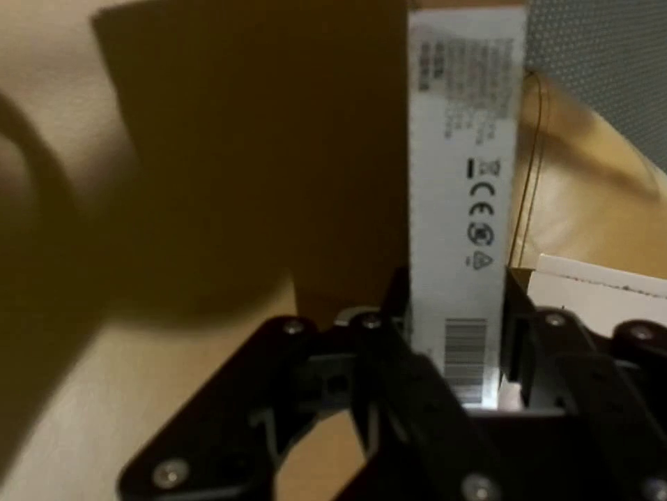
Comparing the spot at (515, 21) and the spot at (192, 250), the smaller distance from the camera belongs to the spot at (515, 21).
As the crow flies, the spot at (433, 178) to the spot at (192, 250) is 11.9 centimeters.
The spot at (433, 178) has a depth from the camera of 12.1 centimeters.
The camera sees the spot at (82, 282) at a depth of 18.5 centimeters.
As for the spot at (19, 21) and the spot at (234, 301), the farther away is the spot at (234, 301).
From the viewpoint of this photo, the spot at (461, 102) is 11.4 centimeters away.
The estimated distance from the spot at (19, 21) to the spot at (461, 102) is 14.8 centimeters.
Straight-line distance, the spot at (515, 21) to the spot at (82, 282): 16.0 centimeters.
